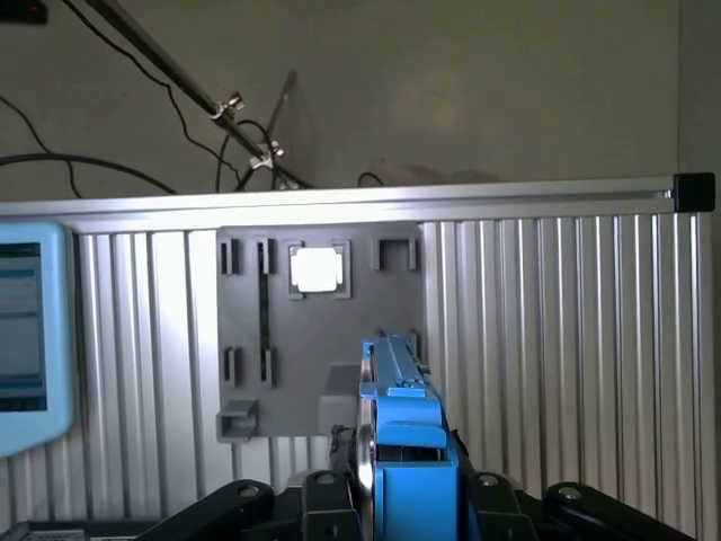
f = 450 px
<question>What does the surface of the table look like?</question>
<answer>It has parallel ridges and grooves running along it.</answer>
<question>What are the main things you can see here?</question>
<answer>A screen, a grey fixture, a blue object, a gripper, cables and a metal table</answer>
<question>In this image, is the light-blue screen at pixel column 23, row 327 over 700 mm away from the camera?</question>
<answer>no</answer>
<question>What depth would a depth sensor at the camera report for the fixture at pixel column 304, row 349?</question>
<answer>The camera is 453 mm from the fixture at pixel column 304, row 349.</answer>
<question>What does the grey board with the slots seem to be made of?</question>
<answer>Grey plastic</answer>
